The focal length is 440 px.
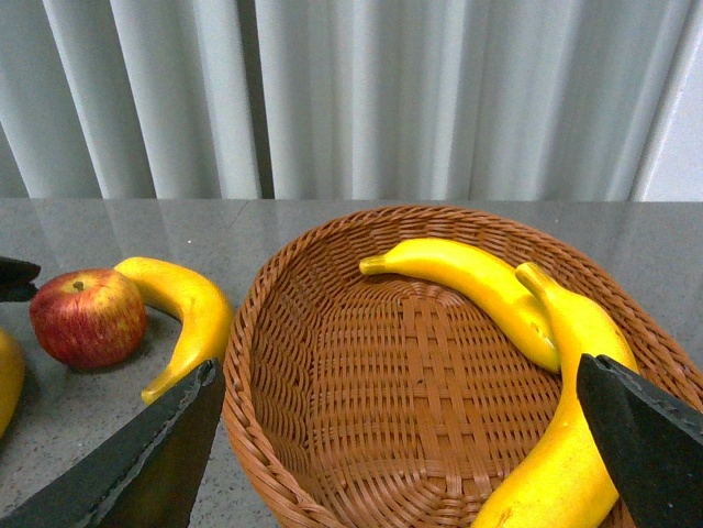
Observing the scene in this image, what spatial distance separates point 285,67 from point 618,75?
0.429 meters

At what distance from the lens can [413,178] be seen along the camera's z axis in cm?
64.9

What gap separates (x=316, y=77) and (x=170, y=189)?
26.3cm

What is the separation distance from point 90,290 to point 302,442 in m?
0.187

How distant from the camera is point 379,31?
53.3cm

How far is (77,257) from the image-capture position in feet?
1.572

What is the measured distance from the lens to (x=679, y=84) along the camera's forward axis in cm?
54.1

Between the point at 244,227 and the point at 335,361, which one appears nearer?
the point at 335,361

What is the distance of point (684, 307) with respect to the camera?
1.279 feet

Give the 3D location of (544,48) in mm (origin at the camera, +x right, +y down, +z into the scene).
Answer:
(239, -275, 541)

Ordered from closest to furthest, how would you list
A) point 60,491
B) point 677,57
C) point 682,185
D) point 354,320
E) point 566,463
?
point 60,491, point 566,463, point 354,320, point 677,57, point 682,185

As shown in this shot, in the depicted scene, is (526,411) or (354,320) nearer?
(526,411)

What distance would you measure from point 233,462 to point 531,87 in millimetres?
559

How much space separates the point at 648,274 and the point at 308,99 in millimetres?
452

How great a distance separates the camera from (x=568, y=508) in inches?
6.85

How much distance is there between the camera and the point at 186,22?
1.811ft

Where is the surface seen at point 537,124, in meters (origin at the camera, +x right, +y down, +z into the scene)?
(0.250, -0.196, 0.588)

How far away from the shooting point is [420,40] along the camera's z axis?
0.554 metres

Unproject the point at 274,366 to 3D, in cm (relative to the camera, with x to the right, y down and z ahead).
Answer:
(-4.9, 6.1, 27.4)

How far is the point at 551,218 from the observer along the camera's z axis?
57.0cm

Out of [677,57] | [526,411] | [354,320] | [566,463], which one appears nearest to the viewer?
[566,463]

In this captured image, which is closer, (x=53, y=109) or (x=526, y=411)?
(x=526, y=411)

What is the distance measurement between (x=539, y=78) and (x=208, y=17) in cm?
42.1
